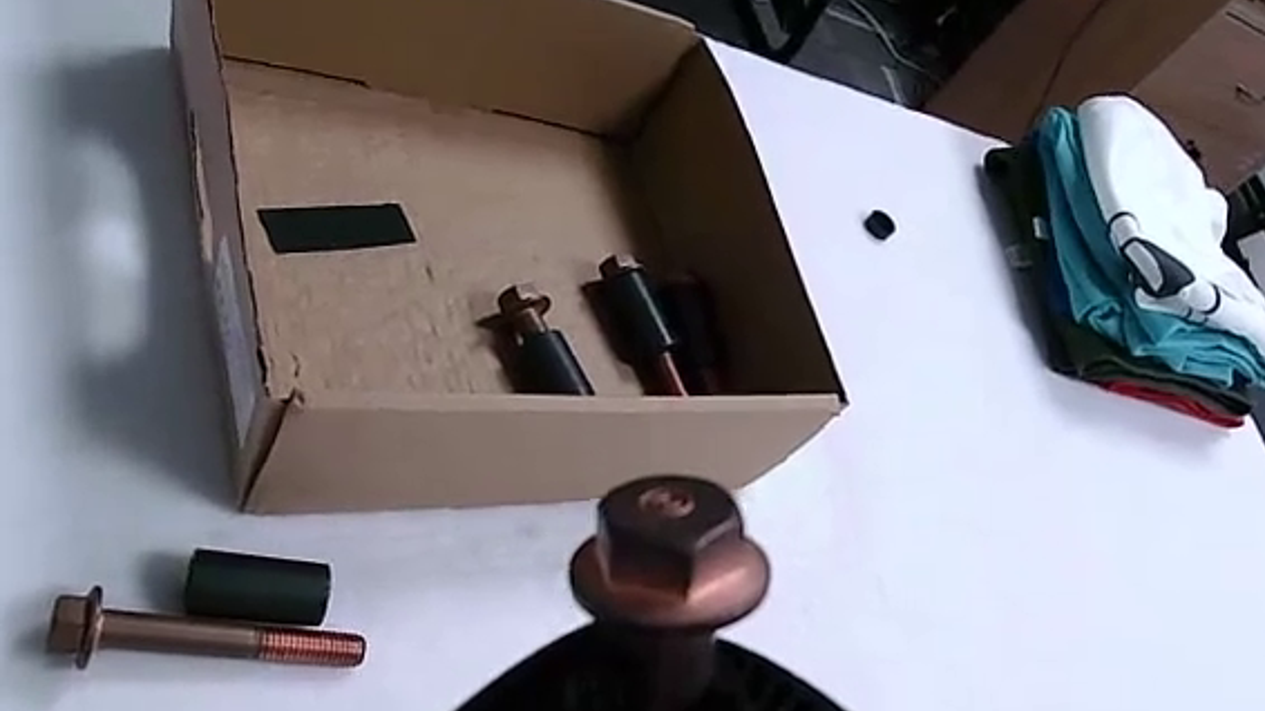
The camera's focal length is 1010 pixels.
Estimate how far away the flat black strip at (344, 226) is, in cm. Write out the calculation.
Real size ≈ 4.9 cm
Endpoints: (266, 232), (408, 222)
Apparent size = √((408 − 266)² + (232 − 222)²) = 142 px
Distance from the camera = focal length × real size ÷ apparent size = 1010 × 4.9 ÷ 142 = 34.9 cm
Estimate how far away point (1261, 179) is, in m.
3.08
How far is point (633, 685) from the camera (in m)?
0.12
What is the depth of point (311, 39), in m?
0.36
